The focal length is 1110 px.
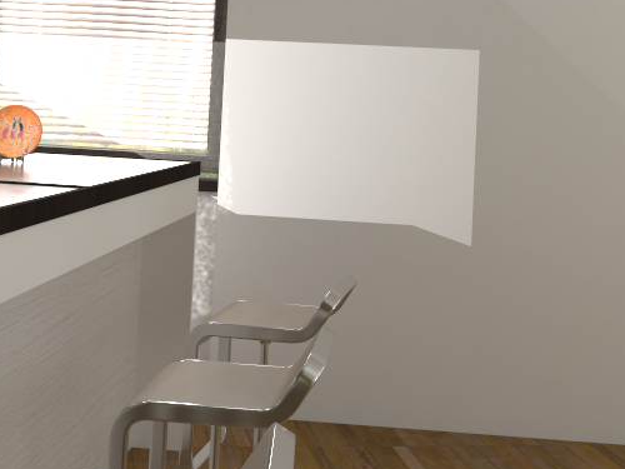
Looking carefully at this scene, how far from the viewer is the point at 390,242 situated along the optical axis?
4800 mm

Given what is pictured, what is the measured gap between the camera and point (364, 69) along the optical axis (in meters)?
4.73

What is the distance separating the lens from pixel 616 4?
4605 millimetres

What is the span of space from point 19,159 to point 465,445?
220 centimetres

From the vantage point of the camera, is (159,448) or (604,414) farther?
(604,414)

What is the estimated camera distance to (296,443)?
181 inches

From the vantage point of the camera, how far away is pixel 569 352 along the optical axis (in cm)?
479

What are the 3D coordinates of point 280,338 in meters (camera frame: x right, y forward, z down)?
(-0.09, 3.16, 0.29)

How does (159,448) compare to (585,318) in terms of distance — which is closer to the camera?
(159,448)

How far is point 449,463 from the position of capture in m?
4.44

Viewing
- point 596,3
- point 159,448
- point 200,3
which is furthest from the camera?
point 200,3

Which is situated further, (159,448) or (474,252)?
(474,252)

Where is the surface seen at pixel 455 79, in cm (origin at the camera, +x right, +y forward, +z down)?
(61, 470, -66)

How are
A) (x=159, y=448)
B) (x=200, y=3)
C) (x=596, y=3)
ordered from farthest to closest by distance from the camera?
(x=200, y=3) → (x=596, y=3) → (x=159, y=448)

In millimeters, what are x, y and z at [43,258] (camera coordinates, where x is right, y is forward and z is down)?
(-605, 2516, 52)

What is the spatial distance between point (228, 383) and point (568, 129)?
2.62m

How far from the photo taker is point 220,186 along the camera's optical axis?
190 inches

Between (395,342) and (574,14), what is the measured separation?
1.60 metres

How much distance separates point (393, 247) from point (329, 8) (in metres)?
1.07

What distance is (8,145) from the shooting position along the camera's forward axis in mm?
3669

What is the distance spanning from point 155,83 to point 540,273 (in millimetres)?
1948

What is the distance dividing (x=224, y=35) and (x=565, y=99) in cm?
156

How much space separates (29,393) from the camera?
3.14 meters
